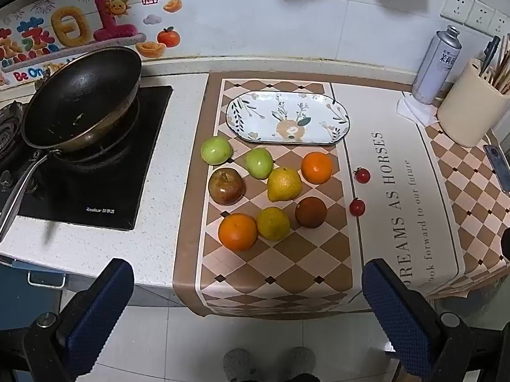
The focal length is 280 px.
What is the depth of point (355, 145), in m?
0.59
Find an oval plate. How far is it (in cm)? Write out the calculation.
Pixel: (260, 117)
Edges: (226, 114), (349, 121)
Apparent size = √((349 − 226)² + (121 − 114)²) = 123 px
Real size ≈ 28.1 cm
Depth = focal length × real size ÷ apparent size = 280 × 28.1 ÷ 123 = 64.0 cm
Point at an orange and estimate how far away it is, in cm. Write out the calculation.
Pixel: (238, 230)
Edges: (218, 232), (257, 232)
Apparent size = 257 − 218 = 39 px
Real size ≈ 6.5 cm
Depth = focal length × real size ÷ apparent size = 280 × 6.5 ÷ 39 = 46.7 cm
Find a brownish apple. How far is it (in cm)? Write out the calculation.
Pixel: (225, 183)
Edges: (217, 169), (234, 203)
Apparent size = √((234 − 217)² + (203 − 169)²) = 38 px
Real size ≈ 6.7 cm
Depth = focal length × real size ÷ apparent size = 280 × 6.7 ÷ 38 = 49.4 cm
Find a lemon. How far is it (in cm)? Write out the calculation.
Pixel: (273, 223)
Edges: (271, 206), (275, 240)
Apparent size = √((275 − 271)² + (240 − 206)²) = 34 px
Real size ≈ 5.7 cm
Depth = focal length × real size ÷ apparent size = 280 × 5.7 ÷ 34 = 46.9 cm
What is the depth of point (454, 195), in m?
0.52
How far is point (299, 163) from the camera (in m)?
0.57
